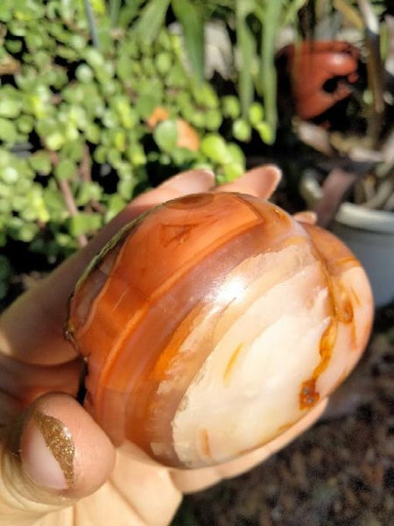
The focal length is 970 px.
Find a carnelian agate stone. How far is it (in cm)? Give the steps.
Position in the image: (217, 327)
Opposite edges: (88, 380), (362, 269)
Span in pixels = sqrt((362 - 88)^2 + (380 - 269)^2) = 296 px
Actual span ≈ 6.8 cm
Distance = focal length * actual span / span in pixels = 970 * 6.8 / 296 = 22.3 cm
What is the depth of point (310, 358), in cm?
22.9
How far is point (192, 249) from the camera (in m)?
0.219
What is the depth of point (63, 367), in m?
0.286
